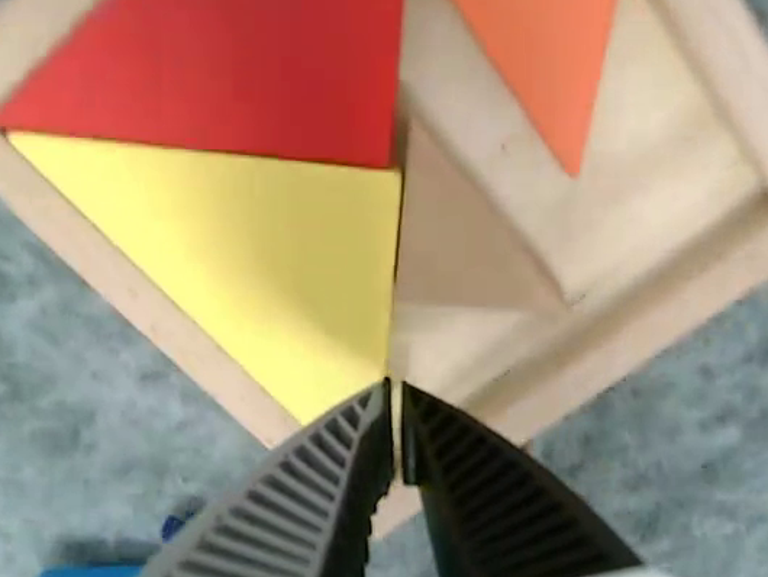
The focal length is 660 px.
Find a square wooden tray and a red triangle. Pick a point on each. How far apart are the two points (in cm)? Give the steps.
Square wooden tray: at (754, 152), depth ≈ 11.1 cm
Red triangle: at (234, 51), depth ≈ 10.2 cm
Gap across the image ≈ 8.5 cm
Depth gap = 11.1 - 10.2 = 0.9 cm
Straight-line distance = √(gap across the image² + depth gap²) = √(8.5² + 0.9²) = 8.5 cm
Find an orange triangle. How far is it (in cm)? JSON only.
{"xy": [544, 35], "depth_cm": 10.0}
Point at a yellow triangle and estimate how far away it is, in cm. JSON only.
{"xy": [261, 252], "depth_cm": 11.7}
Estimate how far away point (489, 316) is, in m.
0.129
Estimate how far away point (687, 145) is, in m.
0.113
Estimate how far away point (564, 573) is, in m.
0.080
